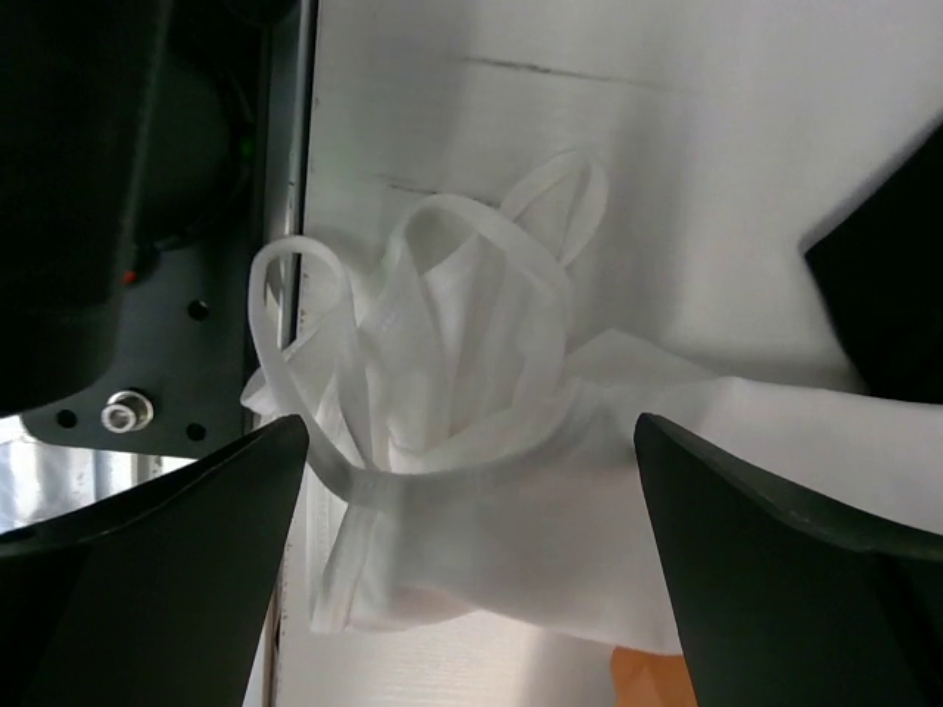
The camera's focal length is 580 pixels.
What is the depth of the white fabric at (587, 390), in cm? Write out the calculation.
True size ~ 14.8 cm
Edges: (523, 180), (667, 651)
Apparent size = sqrt((667 - 523)**2 + (651 - 180)**2) = 493 px
Depth = focal length * true size / apparent size = 580 * 14.8 / 493 = 17.4 cm
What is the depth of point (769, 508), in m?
0.085
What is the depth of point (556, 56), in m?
0.175
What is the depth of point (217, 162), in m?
0.160
